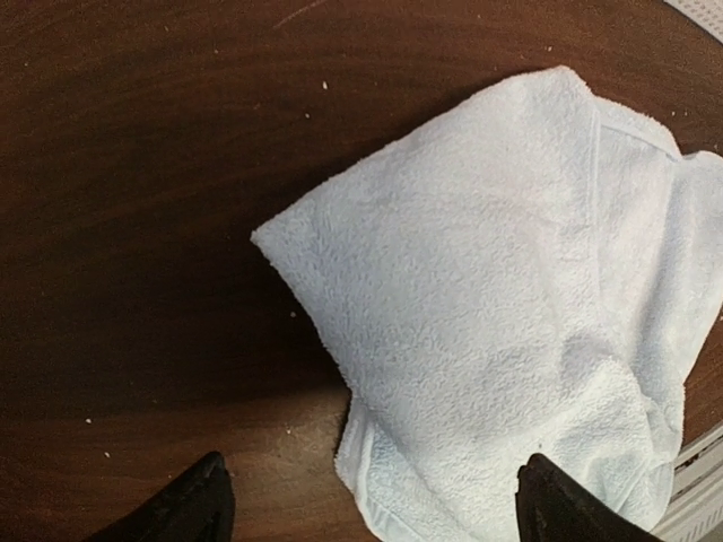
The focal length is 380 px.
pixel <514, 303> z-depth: 16.5 cm
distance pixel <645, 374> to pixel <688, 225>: 11.8 cm
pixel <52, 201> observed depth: 17.0 cm
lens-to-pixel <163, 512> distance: 6.2 cm
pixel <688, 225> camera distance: 21.4 cm
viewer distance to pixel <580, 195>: 20.1 cm
